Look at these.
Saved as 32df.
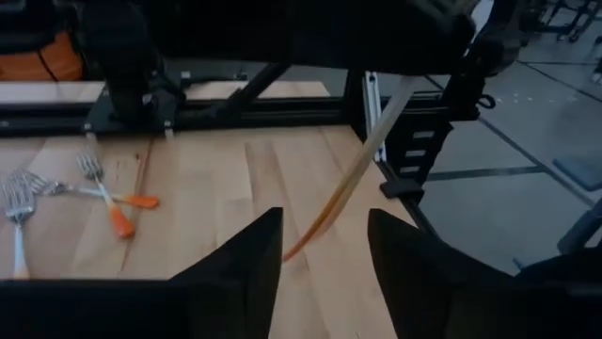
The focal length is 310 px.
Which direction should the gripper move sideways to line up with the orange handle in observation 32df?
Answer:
left
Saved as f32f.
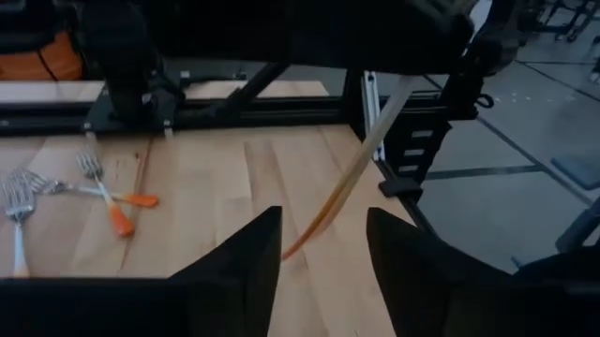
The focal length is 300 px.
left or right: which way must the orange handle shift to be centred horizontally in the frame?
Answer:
right
